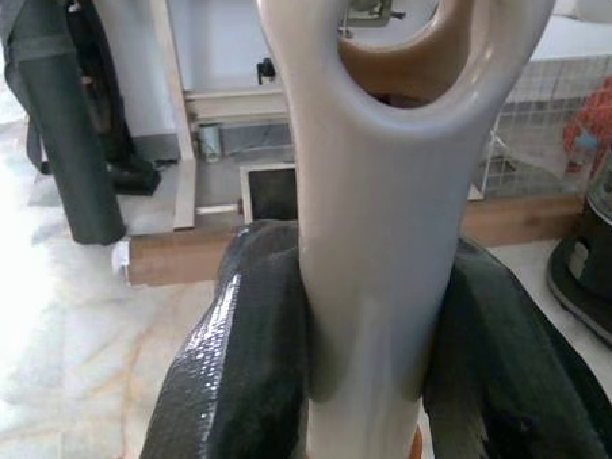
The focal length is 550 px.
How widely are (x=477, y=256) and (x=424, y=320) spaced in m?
0.02

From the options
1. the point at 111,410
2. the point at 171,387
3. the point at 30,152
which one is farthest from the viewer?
the point at 30,152

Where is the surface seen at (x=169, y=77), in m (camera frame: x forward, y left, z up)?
(1.281, 0.315, 0.354)

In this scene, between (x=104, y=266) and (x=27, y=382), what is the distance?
0.32m

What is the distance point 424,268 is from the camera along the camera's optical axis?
0.07m

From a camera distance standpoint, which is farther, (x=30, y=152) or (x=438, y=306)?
(x=30, y=152)

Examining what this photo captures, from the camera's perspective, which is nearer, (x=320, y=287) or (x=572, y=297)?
(x=320, y=287)

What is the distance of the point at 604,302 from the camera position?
991mm

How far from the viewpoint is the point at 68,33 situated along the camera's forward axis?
107.4cm

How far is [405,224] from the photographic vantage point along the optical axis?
6.2cm

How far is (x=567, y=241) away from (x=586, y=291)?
11.9 cm

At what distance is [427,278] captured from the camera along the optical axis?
69 millimetres

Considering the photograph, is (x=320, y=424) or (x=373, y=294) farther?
(x=320, y=424)

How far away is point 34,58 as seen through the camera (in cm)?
104.5

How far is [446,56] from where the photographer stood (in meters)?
0.06

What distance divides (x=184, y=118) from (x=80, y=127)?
29.2cm

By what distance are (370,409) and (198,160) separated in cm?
150.4

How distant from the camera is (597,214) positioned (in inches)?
39.08

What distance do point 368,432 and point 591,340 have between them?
1.09 m

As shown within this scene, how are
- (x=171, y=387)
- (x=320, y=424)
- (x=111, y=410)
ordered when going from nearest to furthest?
(x=171, y=387) < (x=320, y=424) < (x=111, y=410)

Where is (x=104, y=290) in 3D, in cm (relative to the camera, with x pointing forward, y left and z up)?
(117.2, 42.0, -12.7)

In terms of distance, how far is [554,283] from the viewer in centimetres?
108.6

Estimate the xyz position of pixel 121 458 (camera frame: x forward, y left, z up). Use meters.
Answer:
(0.869, 0.285, -0.353)
